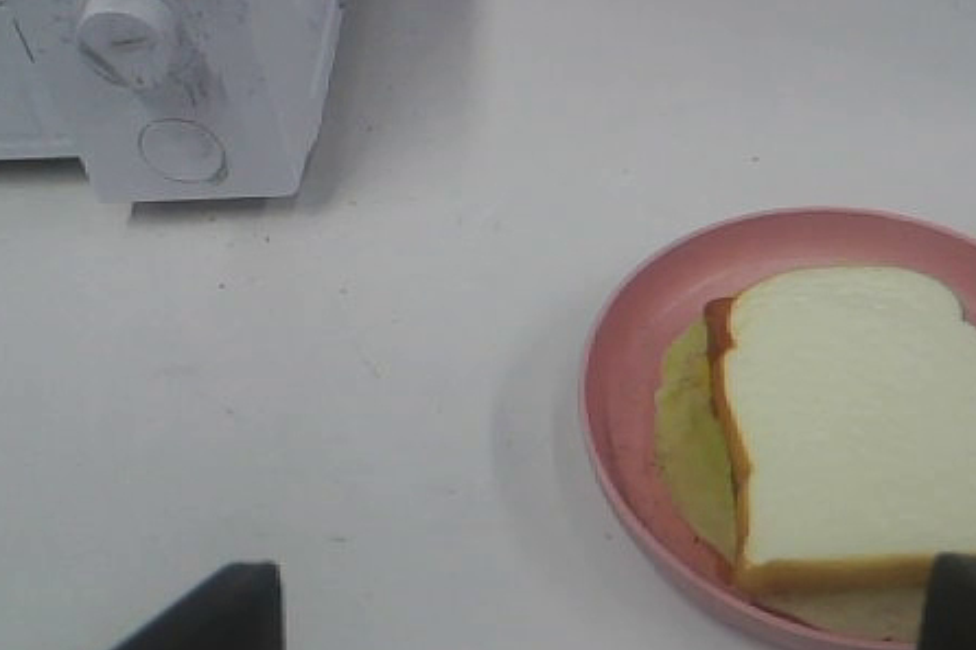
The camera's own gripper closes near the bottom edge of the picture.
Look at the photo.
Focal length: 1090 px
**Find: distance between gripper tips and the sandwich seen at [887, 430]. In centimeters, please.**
27.5 centimetres

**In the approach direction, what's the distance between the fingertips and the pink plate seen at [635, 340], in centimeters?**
32.0 centimetres

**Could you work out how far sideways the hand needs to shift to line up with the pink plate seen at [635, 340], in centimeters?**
right: 2.1 centimetres

